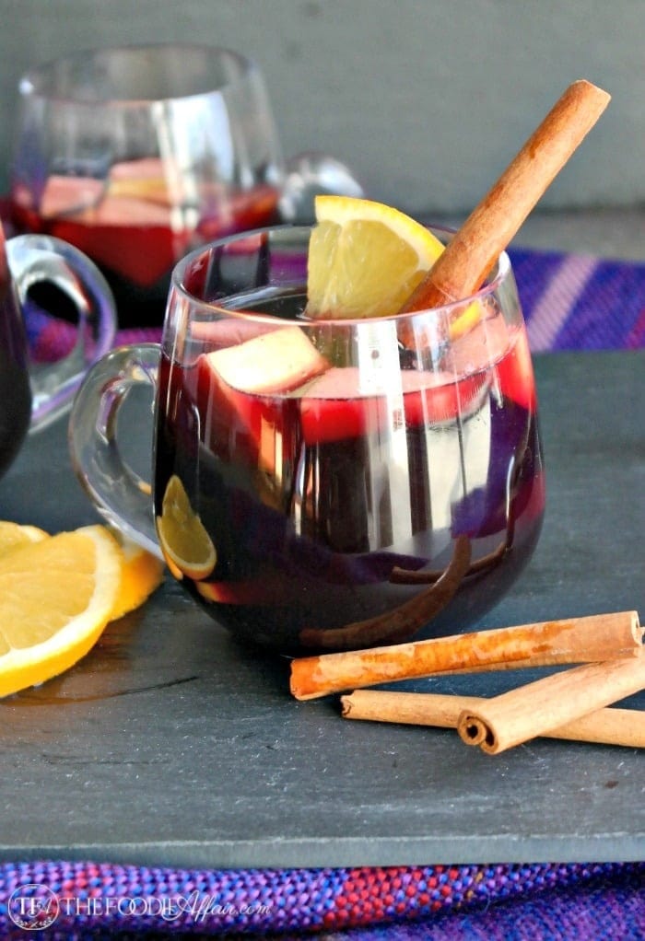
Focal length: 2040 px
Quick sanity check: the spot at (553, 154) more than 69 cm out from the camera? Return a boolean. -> False
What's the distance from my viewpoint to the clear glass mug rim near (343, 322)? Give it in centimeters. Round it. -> Approximately 43 cm.
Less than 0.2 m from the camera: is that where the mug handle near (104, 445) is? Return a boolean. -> False
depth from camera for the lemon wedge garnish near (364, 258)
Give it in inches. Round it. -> It's about 18 in away.
